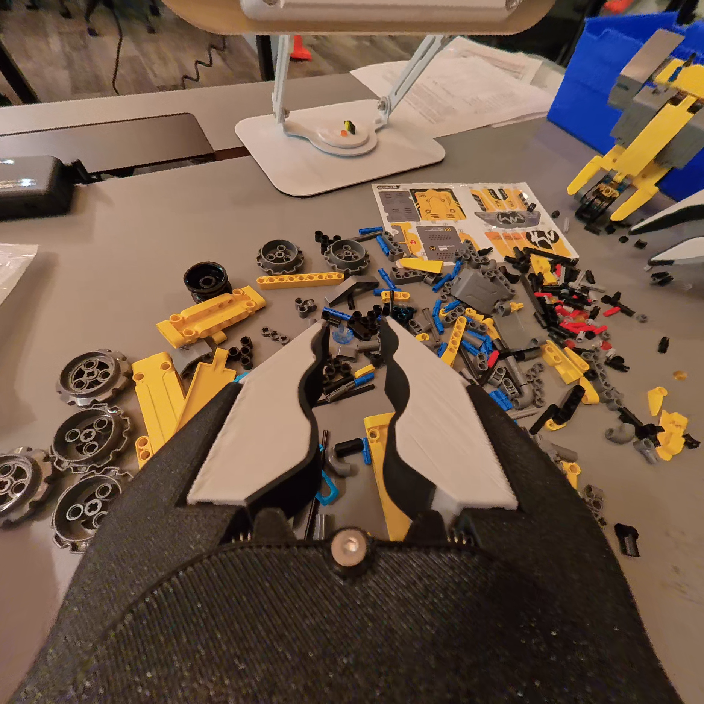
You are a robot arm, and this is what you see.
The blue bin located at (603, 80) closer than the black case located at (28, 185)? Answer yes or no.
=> No.
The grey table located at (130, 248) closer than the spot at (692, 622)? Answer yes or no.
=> No.
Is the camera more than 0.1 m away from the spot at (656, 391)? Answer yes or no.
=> Yes.
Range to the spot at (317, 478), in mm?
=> 78 mm.
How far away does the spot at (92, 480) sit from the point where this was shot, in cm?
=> 16.0 cm.
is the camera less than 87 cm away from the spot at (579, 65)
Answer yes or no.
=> Yes.
